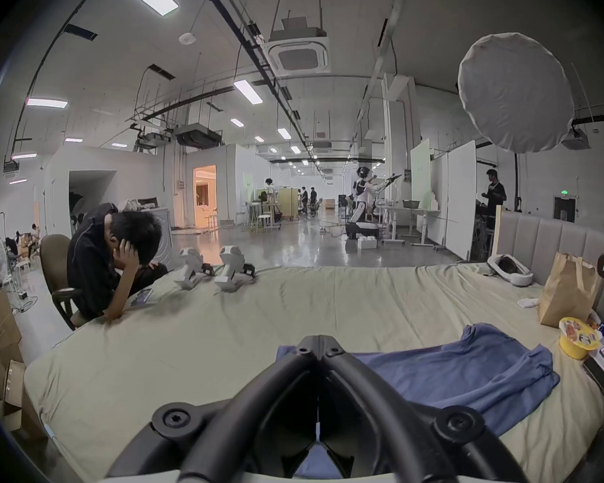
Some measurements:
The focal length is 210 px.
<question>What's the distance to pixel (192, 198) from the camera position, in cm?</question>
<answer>Estimated at 679 cm.</answer>
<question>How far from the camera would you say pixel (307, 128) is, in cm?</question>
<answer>I'd estimate 700 cm.</answer>
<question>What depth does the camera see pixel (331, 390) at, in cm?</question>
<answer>I'd say 8 cm.</answer>
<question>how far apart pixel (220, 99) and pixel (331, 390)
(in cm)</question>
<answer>That's roughly 744 cm.</answer>
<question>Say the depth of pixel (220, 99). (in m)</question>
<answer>Looks like 5.26 m.</answer>
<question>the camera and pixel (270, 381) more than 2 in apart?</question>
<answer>yes</answer>
